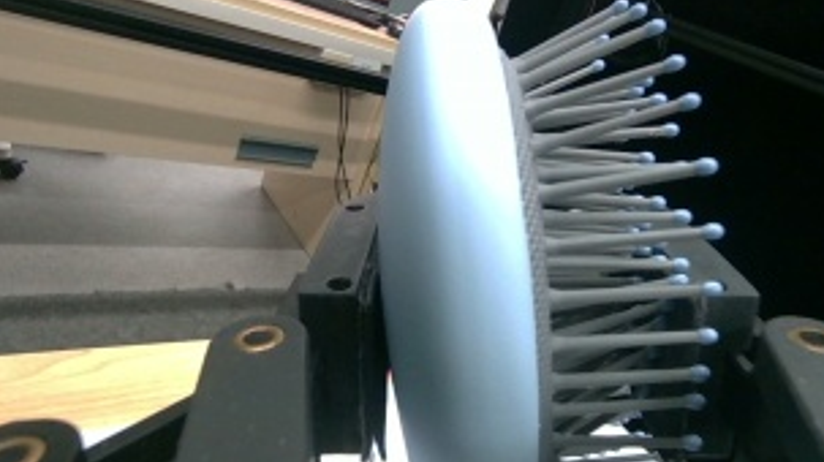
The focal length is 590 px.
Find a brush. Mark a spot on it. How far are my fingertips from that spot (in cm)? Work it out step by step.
Where the fingertips would meet: pixel (492, 245), depth ≈ 11.4 cm
Brush: pixel (534, 281), depth ≈ 7.1 cm
Forward = object depth − fingertip depth = 7.1 − 11.4 = -4.3 cm
Right of the fingertips ≈ 0.2 cm
Down from the fingertips ≈ 0.2 cm
Distance = √(forward² + right² + down²) = √((-4.3)² + 0.2² + 0.2²) = 4.3 cm
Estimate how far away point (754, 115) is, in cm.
118.2
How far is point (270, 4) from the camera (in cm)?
130.9
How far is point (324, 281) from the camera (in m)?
0.08
